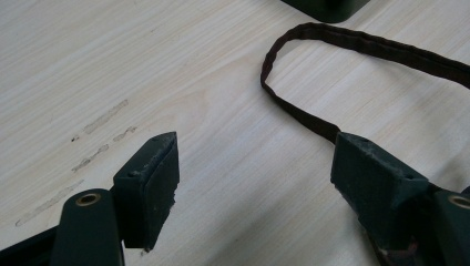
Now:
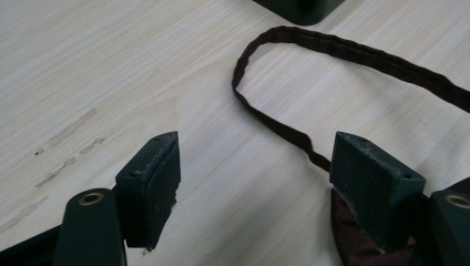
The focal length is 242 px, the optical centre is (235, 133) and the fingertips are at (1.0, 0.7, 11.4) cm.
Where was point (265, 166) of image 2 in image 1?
[293, 157]
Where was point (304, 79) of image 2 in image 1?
[331, 74]
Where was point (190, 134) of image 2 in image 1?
[218, 125]
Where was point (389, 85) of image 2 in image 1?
[419, 81]
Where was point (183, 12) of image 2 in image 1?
[211, 10]
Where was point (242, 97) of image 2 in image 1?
[271, 89]
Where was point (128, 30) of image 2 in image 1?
[158, 27]
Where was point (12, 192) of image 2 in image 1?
[51, 174]
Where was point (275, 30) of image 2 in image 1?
[303, 27]
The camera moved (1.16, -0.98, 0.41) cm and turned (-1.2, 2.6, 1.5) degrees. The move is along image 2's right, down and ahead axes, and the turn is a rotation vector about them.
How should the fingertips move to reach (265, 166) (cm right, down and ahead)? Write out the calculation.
Match in image 1: (293, 157)
Lens distortion: small
Corrected for the turn = (293, 157) rotated by (1.2, -2.6, -1.5) degrees = (282, 150)
Parallax in x = 282 - 265 = 17 px
Pixels from centre = 282 - 235 = 47 px
Depth = (focal length · move right - pixels from centre · move ahead) / parallax = (242 · 1.16 - 47 · 0.41) / 17 = (280.72 - 19.27) / 17 = 261.45 / 17 = 15.4 cm
Right of the camera = (x - centre x) · depth / focal length = (265 - 235) · 15.4 / 242 = 1.9 cm
Down from the camera = (y - centre y) · depth / focal length = (166 - 133) · 15.4 / 242 = 2.1 cm
Offset = (right, down, depth) - fingertips = (1.9, 2.1, 15.4) - (1.0, 0.7, 11.4) = (0.9, 1.4, 4.0) cm
Between the fingers? no
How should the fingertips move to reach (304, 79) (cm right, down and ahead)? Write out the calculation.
Match in image 1: (331, 74)
Lens distortion: small, but the shift is too small to rely on once the turn is undone
Depth ≈ 17.5 cm
Right of the camera = (x - centre x) · depth / focal length = (304 - 235) · 17.5 / 242 = 5.0 cm
Down from the camera = (y - centre y) · depth / focal length = (79 - 133) · 17.5 / 242 = -3.9 cm
Offset = (right, down, depth) - fingertips = (5.0, -3.9, 17.5) - (1.0, 0.7, 11.4) = (4.0, -4.6, 6.1) cm
Between the fingers? no
